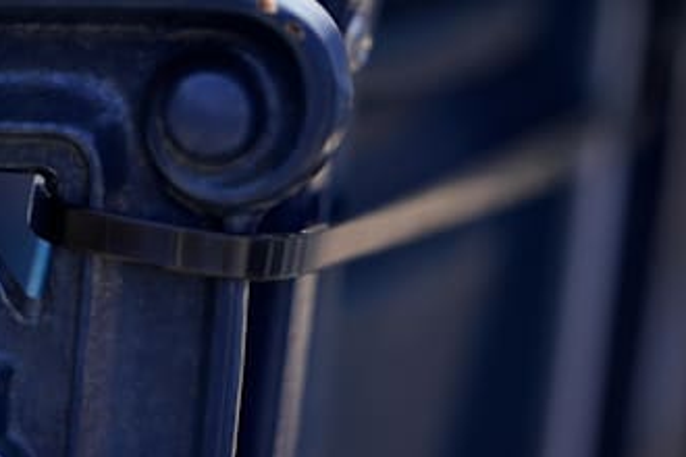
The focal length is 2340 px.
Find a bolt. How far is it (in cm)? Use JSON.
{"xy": [208, 115], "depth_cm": 57.8}
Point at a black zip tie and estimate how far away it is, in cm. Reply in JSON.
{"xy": [321, 239], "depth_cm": 61.1}
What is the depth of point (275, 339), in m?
0.62
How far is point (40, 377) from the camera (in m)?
0.60
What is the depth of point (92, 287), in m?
0.60
